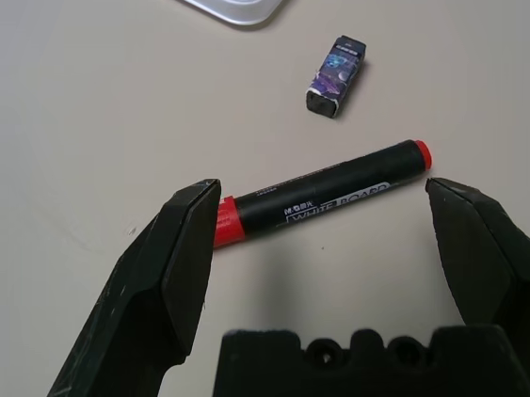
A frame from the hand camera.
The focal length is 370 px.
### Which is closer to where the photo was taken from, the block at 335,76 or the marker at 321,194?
the marker

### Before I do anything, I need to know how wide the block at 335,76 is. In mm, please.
18 mm

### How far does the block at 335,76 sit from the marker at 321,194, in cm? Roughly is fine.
6 cm

